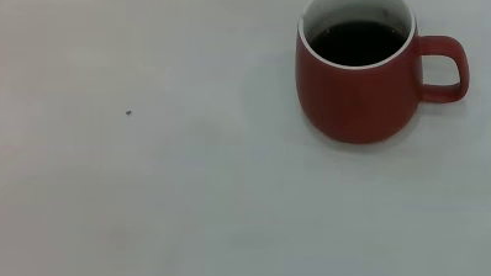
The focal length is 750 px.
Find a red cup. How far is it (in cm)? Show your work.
Pixel: (353, 99)
Opposite edges: (298, 96), (418, 32)
Size in the image = √((418 − 298)² + (96 − 32)²) = 136 px
Real size ≈ 10.1 cm
Depth = focal length × real size / size in the image = 750 × 10.1 / 136 = 55.7 cm
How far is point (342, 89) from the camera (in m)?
0.51
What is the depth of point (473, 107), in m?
0.58
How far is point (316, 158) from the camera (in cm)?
56.4
